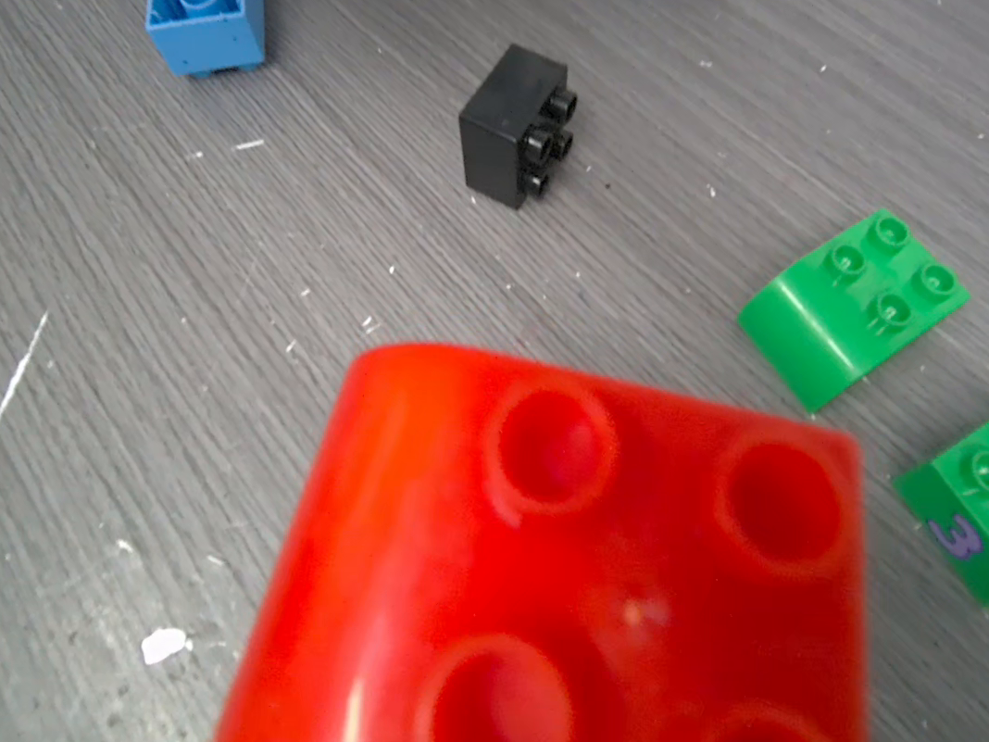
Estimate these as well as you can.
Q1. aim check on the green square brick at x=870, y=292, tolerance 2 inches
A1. no

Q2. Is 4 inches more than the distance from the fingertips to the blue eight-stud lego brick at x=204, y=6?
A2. no

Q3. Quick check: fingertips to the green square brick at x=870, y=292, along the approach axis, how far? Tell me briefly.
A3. Something like 3.2 inches.

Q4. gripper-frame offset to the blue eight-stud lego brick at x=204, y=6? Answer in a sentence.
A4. Move the gripper 4.4 inches left, 2.8 inches up and 6.4 inches forward.

